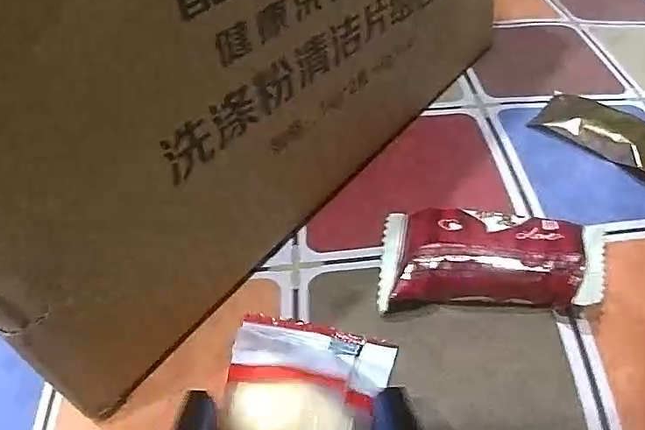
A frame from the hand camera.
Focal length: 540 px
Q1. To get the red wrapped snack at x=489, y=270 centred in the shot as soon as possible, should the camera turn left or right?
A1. right

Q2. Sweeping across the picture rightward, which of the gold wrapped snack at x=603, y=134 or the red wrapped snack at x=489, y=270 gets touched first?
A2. the red wrapped snack

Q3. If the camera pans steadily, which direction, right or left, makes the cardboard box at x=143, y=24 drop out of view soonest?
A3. right

